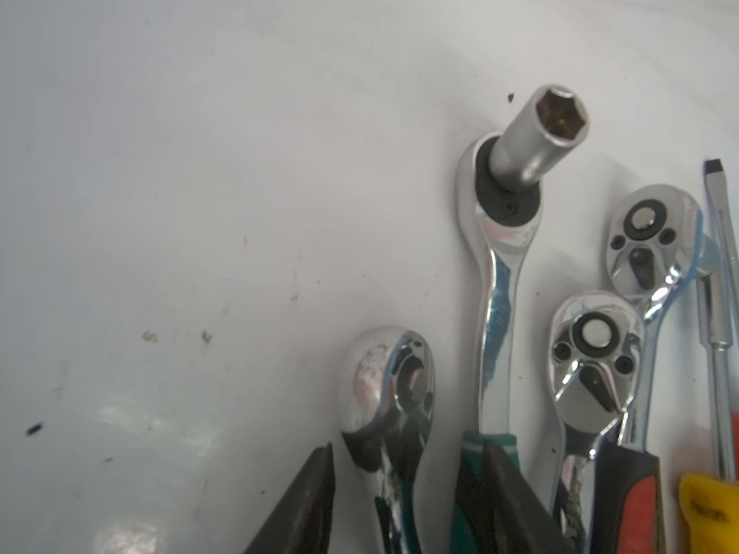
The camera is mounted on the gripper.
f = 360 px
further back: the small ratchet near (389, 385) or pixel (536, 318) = pixel (536, 318)
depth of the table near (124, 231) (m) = 0.103
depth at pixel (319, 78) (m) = 0.117
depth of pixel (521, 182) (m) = 0.107
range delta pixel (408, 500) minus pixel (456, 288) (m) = -0.024
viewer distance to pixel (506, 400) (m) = 0.112
